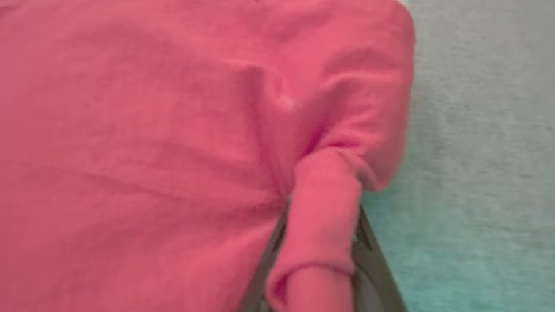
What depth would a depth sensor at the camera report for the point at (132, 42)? 11.4cm.
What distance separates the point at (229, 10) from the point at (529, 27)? 14.0cm.
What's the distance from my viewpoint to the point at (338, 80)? 9.3cm.
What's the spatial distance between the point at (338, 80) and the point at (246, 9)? 4.3cm.
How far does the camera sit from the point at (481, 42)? 15.2cm.
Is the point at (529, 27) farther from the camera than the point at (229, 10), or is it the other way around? The point at (529, 27).
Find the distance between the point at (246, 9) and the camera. 11.5cm.
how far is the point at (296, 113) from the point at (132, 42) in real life 5.6cm.
